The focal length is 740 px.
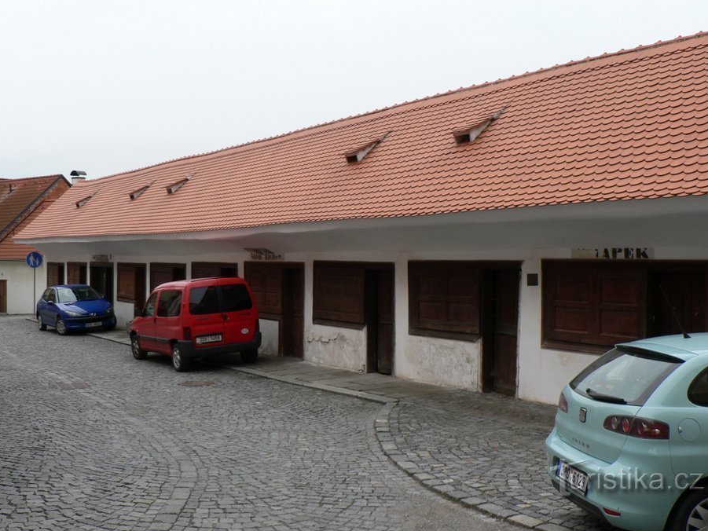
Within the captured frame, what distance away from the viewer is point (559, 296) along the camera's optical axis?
1072 cm

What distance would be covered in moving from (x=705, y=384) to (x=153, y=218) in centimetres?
1894

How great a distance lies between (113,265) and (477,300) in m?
18.0

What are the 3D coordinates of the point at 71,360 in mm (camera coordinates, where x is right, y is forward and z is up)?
(-6595, 17490, -2212)

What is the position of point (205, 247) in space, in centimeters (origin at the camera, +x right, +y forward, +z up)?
(-396, 1981, 47)

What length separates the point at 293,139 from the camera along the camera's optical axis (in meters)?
21.0

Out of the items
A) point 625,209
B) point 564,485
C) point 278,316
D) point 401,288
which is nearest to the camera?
point 564,485

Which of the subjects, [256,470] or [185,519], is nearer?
[185,519]

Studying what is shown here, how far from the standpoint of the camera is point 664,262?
9400 mm

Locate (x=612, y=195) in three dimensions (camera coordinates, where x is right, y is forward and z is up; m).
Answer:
(3.23, 9.16, 0.87)

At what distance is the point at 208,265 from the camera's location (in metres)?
20.1

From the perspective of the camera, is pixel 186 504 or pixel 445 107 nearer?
pixel 186 504

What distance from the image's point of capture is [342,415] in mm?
10637

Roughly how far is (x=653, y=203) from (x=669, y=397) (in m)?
4.36

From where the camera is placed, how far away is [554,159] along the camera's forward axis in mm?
11137

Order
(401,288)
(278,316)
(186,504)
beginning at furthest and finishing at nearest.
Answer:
1. (278,316)
2. (401,288)
3. (186,504)

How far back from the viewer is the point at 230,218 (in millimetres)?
17562

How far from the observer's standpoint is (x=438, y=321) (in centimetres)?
1279

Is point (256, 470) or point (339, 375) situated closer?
point (256, 470)

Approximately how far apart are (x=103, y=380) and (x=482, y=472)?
922cm

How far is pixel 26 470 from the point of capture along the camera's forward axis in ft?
25.5

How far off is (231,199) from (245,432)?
10472mm

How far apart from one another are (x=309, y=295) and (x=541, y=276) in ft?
21.2
